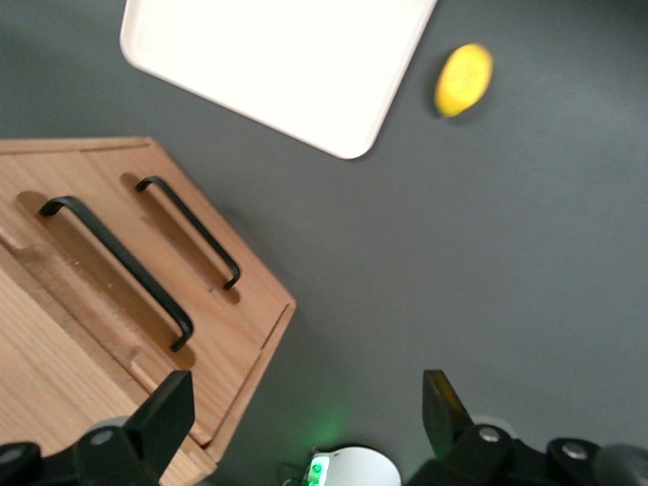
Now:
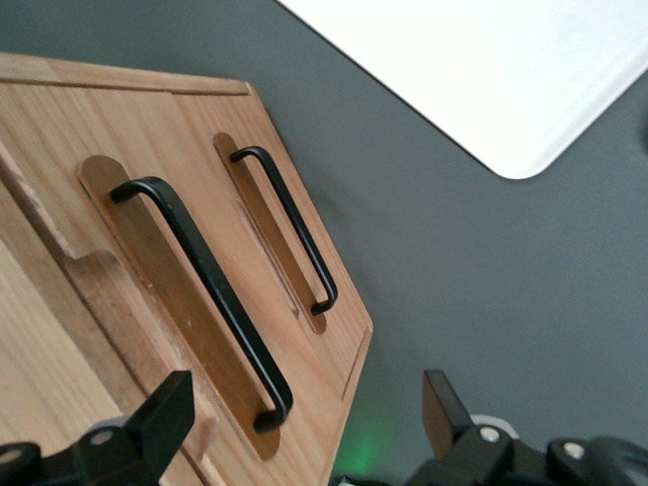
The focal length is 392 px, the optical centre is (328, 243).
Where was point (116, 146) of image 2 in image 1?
[41, 186]
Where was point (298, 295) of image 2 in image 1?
[210, 278]
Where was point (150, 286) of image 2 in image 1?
[76, 263]
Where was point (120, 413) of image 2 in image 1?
[66, 334]
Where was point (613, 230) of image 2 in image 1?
[435, 176]
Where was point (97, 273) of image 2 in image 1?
[39, 260]
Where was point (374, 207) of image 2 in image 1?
[266, 206]
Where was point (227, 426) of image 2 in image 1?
[148, 347]
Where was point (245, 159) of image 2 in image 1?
[148, 188]
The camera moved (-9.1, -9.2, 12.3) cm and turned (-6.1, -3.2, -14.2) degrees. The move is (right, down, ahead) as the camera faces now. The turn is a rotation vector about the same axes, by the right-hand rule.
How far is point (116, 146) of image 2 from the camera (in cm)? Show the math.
In image 1: (41, 186)
Lens distortion: small
Corrected for the turn = (41, 186) rotated by (6.1, 3.2, 14.2) degrees = (92, 80)
Disparity in y = 80 - 146 = -66 px
Pixels from centre = 80 - 243 = -163 px
Depth = (focal length * move down - pixels from centre * move ahead) / disparity = (392 * (-9.2) - (-163) * 12.3) / (-66) = (-3606.4 - (-2004.9)) / (-66) = -1601.5 / (-66) = 24.3 cm
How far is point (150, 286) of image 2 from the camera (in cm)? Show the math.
In image 1: (76, 263)
Lens distortion: small
Corrected for the turn = (76, 263) rotated by (6.1, 3.2, 14.2) degrees = (112, 163)
Disparity in y = 163 - 286 = -123 px
Pixels from centre = 163 - 243 = -80 px
Depth = (focal length * move down - pixels from centre * move ahead) / disparity = (392 * (-9.2) - (-80) * 12.3) / (-123) = (-3606.4 - (-984)) / (-123) = -2622.4 / (-123) = 21.3 cm
